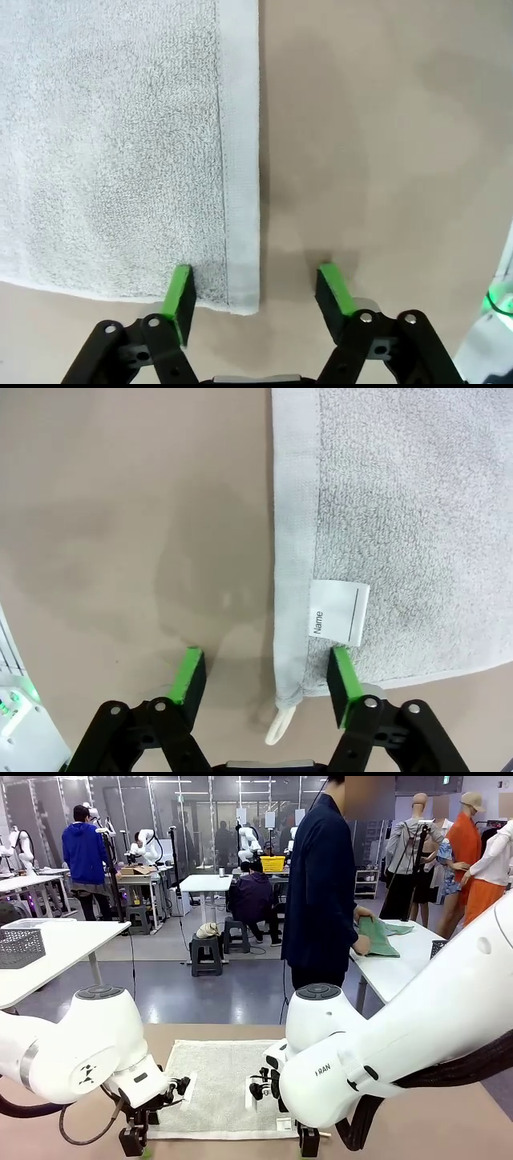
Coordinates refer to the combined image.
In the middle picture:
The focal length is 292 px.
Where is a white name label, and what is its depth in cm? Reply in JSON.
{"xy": [337, 611], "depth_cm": 13.6}
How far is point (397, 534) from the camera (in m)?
0.12
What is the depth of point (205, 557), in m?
0.13
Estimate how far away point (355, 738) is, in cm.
7.7
